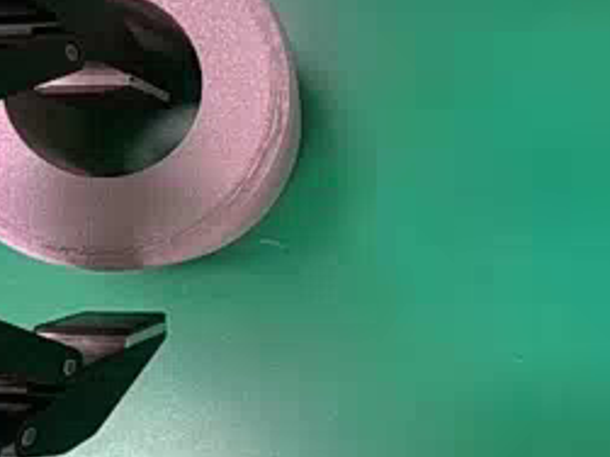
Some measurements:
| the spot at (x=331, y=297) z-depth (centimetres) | 20 |
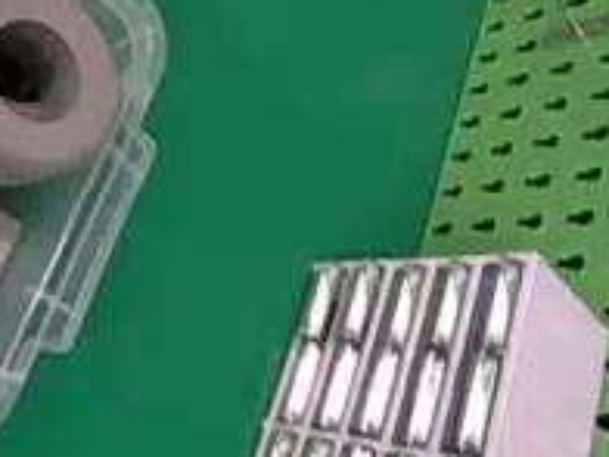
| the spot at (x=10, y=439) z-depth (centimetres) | 44 |
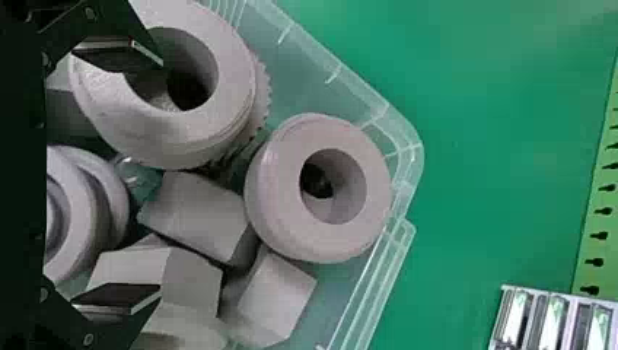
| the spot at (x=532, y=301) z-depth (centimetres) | 41 |
